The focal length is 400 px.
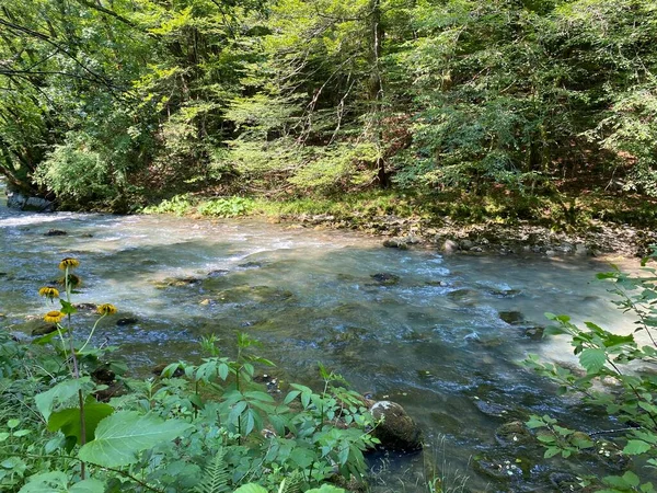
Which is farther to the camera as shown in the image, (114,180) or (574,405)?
(114,180)

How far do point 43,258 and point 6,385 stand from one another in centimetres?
772

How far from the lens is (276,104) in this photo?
12828 mm

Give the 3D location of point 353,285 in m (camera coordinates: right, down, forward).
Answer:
(0.46, 0.72, 7.35)

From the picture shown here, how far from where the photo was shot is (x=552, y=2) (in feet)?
32.2

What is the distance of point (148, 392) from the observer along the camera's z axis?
7.29 ft

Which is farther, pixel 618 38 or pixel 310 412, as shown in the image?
pixel 618 38

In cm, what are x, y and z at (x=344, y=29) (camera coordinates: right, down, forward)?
(44, -601, 1095)

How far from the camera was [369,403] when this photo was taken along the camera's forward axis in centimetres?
367

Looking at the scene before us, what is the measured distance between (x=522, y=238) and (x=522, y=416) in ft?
23.3

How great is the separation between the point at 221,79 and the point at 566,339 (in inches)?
592

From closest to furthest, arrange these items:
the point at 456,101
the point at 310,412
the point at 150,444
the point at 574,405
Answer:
the point at 150,444, the point at 310,412, the point at 574,405, the point at 456,101

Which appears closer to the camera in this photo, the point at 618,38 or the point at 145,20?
the point at 618,38

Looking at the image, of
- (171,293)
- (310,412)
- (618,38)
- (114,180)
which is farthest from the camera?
(114,180)

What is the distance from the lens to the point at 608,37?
840 centimetres

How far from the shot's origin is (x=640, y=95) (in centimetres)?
835

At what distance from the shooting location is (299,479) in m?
1.49

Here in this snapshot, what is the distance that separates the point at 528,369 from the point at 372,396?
6.27 feet

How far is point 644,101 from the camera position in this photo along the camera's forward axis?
26.9ft

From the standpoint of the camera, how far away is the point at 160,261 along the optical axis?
345 inches

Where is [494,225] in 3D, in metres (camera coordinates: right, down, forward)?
(4.47, -0.58, 10.66)

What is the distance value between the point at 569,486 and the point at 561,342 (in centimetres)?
268

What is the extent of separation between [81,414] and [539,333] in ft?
18.7
